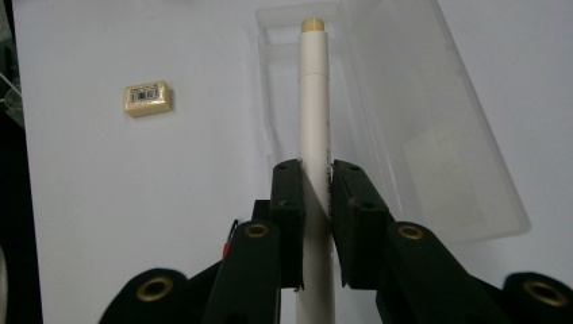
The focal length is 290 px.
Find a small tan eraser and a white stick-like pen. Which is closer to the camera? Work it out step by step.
Small tan eraser: pixel (147, 97), depth ≈ 22.9 cm
White stick-like pen: pixel (315, 299), depth ≈ 8.6 cm
Compare the depths: 8.6 < 22.9
Answer: white stick-like pen
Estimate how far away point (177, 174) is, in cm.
21.8
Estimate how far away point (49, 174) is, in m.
0.222
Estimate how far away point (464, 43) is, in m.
0.253
